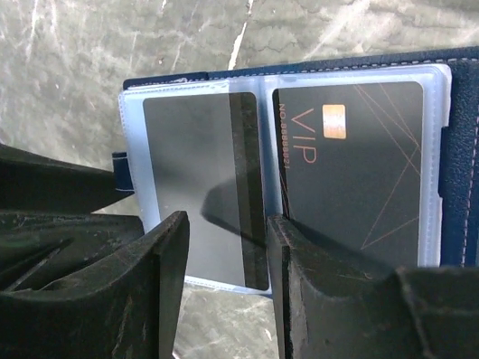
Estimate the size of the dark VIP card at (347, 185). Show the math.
Physical span ≈ 5.5 cm
Edges: (347, 85), (347, 247)
Span in the image = 247 - 85 = 162 px
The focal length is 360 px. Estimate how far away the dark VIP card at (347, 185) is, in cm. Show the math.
Distance from the camera = focal length · physical span / span in the image = 360 · 5.5 / 162 = 12.2 cm
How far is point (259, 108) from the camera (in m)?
0.132
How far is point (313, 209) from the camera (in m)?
0.130
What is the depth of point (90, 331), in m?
0.053
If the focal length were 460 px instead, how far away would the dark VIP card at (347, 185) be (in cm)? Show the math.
Distance from the camera = focal length · physical span / span in the image = 460 · 5.5 / 162 = 15.6 cm
